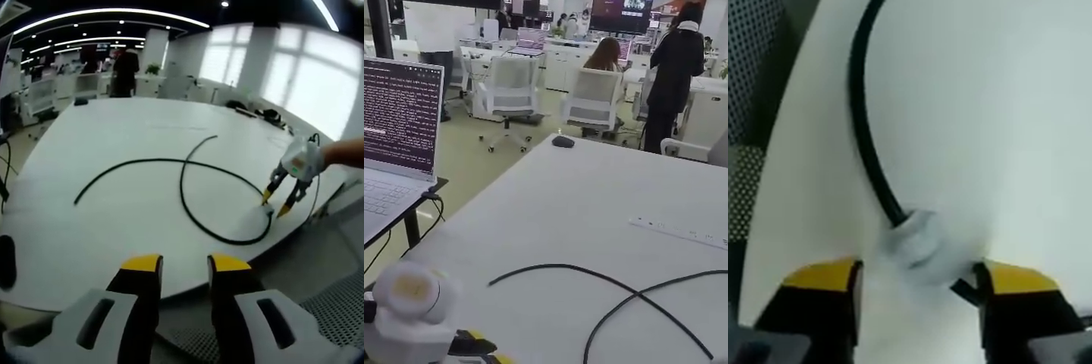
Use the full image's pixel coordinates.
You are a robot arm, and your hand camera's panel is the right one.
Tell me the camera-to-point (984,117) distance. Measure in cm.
12.7 centimeters
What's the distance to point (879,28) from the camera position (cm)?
12.8 centimeters
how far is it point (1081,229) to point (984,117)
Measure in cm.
6.9 centimeters
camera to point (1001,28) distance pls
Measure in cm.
12.6 centimeters
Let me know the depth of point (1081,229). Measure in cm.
12.7 centimeters
